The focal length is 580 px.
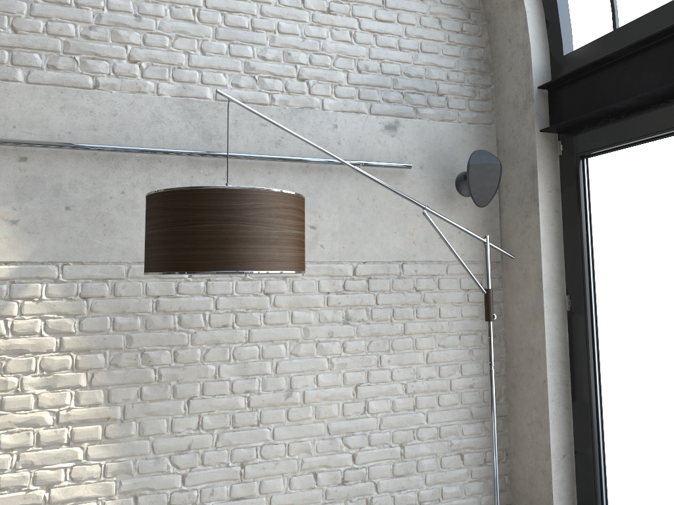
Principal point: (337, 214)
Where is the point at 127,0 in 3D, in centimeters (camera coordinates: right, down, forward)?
(-99, -101, 275)

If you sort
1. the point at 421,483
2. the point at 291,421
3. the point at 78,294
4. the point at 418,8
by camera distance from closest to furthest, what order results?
the point at 78,294 < the point at 291,421 < the point at 421,483 < the point at 418,8

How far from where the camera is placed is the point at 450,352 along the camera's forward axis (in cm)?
313

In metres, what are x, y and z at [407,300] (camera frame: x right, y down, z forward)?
(0.37, 0.45, 3.07)

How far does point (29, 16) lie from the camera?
260cm

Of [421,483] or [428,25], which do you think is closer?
[421,483]

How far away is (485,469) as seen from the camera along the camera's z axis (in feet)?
10.3

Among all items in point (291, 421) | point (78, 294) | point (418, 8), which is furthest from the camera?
point (418, 8)

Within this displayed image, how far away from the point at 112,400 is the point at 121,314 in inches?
14.6

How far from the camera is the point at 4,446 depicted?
7.84 ft

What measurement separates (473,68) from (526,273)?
121cm

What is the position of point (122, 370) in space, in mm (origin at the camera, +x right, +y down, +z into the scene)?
(-948, 690, 2578)

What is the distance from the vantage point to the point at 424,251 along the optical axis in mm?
3139

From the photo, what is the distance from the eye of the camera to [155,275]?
2.66 m

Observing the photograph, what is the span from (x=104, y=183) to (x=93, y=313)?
22.7 inches

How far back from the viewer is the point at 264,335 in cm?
280

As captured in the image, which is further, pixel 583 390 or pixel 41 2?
pixel 583 390

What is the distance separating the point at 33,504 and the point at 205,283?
1.13 metres

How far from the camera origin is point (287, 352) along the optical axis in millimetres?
2834

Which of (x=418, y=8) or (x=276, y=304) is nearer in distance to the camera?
(x=276, y=304)

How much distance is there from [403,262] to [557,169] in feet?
3.11

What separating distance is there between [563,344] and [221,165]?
1947 millimetres

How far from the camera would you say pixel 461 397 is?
313 cm
